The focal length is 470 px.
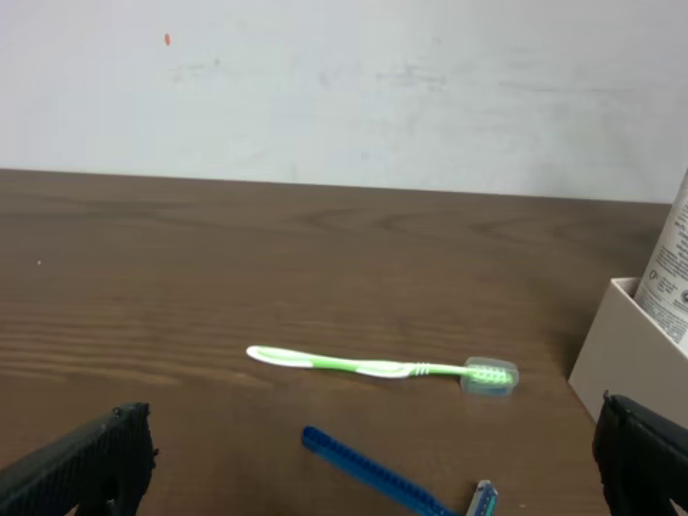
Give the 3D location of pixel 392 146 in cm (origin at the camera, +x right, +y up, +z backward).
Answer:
(6.2, 14.0, -58.8)

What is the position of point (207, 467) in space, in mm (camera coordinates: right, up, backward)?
(-78, -121, -270)

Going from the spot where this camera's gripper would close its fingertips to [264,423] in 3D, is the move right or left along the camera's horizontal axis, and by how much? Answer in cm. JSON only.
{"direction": "left", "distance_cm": 5.3}

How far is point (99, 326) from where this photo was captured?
0.371 meters

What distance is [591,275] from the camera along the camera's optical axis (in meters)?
0.457

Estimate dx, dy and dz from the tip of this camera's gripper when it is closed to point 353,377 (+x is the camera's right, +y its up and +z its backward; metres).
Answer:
(0.004, -0.051, -0.237)

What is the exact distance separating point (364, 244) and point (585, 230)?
0.272 meters

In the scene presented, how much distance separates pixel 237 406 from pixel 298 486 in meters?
0.072

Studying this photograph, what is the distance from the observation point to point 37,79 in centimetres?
55.4

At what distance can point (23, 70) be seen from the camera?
550 mm

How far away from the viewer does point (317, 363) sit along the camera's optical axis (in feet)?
1.107

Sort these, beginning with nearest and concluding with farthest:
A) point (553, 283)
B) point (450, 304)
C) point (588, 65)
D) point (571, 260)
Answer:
point (450, 304), point (553, 283), point (571, 260), point (588, 65)

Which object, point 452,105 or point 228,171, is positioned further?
point 228,171

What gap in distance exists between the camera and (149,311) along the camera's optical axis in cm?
38.8

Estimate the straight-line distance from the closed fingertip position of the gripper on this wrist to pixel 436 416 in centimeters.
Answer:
22.9

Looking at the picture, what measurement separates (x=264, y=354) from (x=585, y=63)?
1.609 feet

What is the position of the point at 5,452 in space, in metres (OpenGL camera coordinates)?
(-0.196, -0.112, -0.275)

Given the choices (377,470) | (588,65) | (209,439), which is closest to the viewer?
(377,470)

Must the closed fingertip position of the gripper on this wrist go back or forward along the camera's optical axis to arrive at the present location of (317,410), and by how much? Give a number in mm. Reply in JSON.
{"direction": "forward", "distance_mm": 211}

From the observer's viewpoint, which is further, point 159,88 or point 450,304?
point 159,88

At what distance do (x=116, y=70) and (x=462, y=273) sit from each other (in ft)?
1.488

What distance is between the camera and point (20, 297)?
1.301 ft

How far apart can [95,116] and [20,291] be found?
0.265 metres

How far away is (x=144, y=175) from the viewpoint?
2.023 ft

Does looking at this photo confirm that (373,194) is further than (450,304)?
Yes

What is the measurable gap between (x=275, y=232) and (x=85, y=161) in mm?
293

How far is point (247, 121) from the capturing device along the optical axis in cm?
57.5
